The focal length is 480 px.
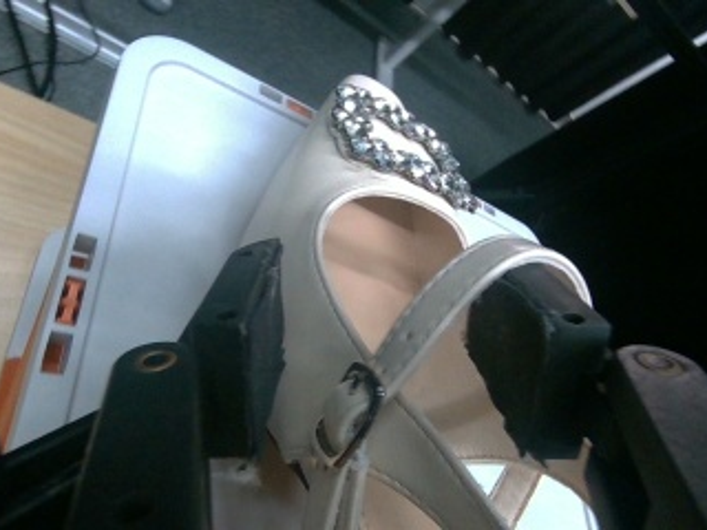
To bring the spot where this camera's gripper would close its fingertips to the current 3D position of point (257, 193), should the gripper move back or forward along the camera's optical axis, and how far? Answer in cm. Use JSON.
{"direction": "forward", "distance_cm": 4.9}

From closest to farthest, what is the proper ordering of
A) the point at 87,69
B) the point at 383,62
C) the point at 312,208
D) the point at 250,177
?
the point at 312,208 → the point at 250,177 → the point at 87,69 → the point at 383,62

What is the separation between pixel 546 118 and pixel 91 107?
1867mm

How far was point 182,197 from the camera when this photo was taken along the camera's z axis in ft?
0.47

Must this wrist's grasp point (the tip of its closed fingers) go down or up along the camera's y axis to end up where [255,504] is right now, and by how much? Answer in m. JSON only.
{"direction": "down", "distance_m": 0.057}

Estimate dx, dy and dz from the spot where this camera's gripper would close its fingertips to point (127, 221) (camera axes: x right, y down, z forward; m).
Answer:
(-0.067, -0.019, 0.015)

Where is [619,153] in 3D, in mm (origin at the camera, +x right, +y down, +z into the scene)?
(647, -272, 1189)

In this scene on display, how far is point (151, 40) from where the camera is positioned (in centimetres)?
15.5

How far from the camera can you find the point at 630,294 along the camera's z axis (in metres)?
1.04

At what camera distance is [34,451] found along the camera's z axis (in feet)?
0.19

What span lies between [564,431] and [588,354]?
0.01 meters

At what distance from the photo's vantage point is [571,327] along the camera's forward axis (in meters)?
0.07

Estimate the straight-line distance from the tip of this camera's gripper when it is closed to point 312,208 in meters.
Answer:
0.03

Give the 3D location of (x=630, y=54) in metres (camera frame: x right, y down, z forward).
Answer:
(1.000, -0.762, 1.762)

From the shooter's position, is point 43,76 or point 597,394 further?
point 43,76

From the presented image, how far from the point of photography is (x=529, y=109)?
7.066ft

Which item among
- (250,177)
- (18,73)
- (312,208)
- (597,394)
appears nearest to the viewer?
(597,394)

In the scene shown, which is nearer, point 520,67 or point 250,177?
point 250,177

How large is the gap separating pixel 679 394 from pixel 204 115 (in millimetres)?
150

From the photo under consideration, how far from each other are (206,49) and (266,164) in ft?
3.97

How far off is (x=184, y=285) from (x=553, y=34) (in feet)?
6.47

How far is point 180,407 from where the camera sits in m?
0.06

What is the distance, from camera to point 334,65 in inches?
60.61

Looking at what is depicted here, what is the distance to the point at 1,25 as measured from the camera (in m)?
0.89

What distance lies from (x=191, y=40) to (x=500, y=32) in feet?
3.77

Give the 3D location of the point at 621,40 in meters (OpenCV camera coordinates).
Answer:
(0.949, -0.795, 1.728)

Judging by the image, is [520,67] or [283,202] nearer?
[283,202]
